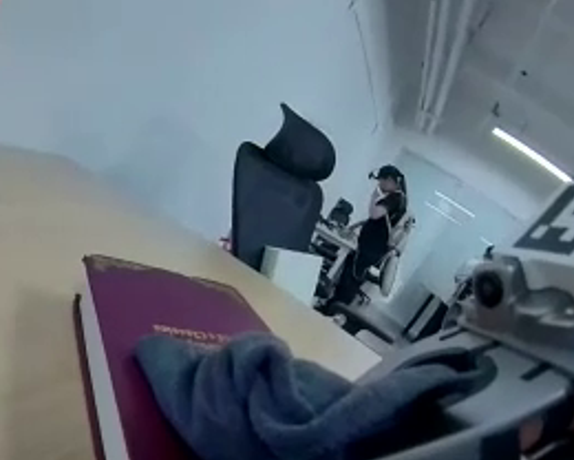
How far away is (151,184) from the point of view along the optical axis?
1203 millimetres

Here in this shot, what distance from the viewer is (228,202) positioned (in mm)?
1811

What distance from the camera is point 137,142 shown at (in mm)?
1058

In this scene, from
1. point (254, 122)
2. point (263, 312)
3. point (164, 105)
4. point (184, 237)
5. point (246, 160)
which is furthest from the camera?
point (254, 122)

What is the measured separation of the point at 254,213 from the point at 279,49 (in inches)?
40.19

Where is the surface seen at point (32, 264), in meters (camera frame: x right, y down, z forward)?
(-0.224, 0.021, 0.240)

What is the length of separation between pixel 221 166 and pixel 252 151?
0.649 metres

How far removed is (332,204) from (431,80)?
1.721 metres

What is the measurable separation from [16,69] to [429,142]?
5253mm

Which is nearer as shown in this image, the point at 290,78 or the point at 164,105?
the point at 164,105

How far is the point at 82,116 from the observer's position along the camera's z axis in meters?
0.815

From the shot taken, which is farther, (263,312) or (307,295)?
(307,295)

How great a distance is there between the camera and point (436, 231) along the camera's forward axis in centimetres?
504.6

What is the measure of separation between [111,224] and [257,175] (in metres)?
0.606

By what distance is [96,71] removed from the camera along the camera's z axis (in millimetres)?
805

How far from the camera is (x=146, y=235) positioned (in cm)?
48.3

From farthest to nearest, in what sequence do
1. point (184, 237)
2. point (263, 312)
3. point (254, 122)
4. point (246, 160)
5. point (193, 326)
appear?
point (254, 122) → point (246, 160) → point (184, 237) → point (263, 312) → point (193, 326)

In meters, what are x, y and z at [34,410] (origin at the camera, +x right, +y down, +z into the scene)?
(-0.125, 0.090, 0.118)

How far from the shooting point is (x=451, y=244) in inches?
194.63

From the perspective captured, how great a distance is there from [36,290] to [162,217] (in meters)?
0.432

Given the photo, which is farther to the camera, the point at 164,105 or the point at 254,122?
the point at 254,122

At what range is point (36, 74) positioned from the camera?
2.108ft

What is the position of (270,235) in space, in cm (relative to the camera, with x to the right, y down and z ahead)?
(-5.1, 1.7, 109.2)
